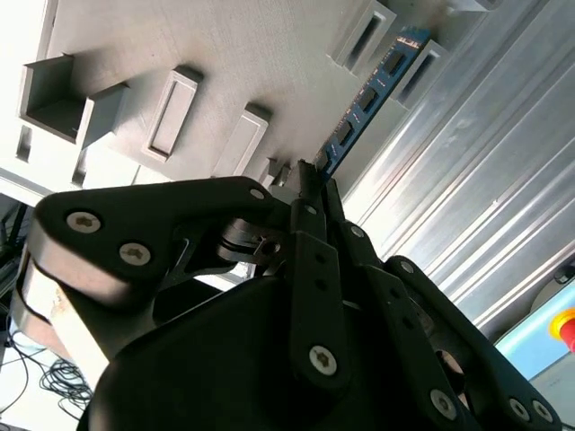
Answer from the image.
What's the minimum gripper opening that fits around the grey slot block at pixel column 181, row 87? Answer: Approximately 1.7 centimeters.
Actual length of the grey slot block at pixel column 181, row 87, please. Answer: Approximately 5.9 centimeters.
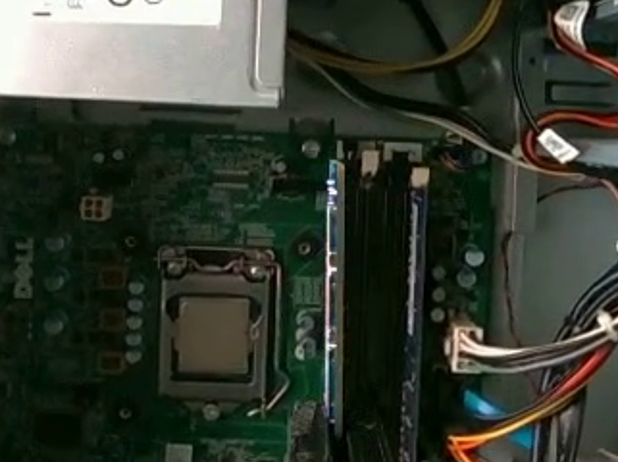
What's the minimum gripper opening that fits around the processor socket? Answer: Approximately 4.8 centimeters.
